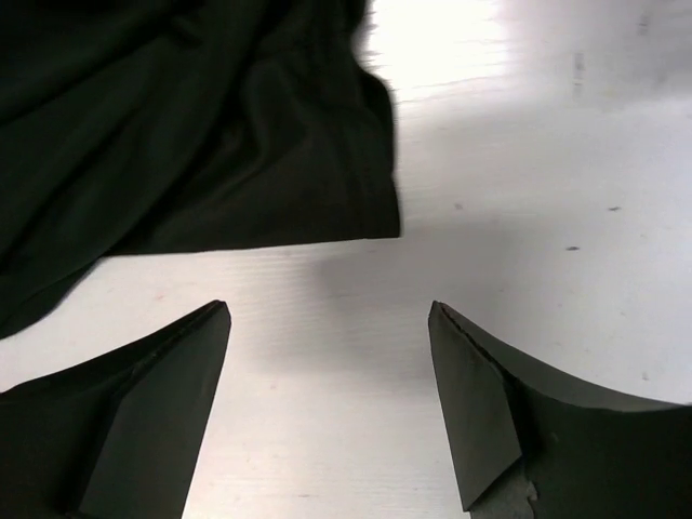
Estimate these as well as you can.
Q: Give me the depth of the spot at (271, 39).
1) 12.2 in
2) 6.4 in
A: 2) 6.4 in
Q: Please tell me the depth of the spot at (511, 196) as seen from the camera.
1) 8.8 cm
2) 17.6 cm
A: 2) 17.6 cm
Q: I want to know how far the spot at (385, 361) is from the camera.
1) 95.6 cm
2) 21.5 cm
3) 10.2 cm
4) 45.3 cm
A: 2) 21.5 cm
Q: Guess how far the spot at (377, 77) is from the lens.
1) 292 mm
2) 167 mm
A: 2) 167 mm
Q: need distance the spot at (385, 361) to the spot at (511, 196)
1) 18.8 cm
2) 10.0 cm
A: 2) 10.0 cm
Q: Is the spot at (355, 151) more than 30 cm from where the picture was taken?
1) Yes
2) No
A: 2) No
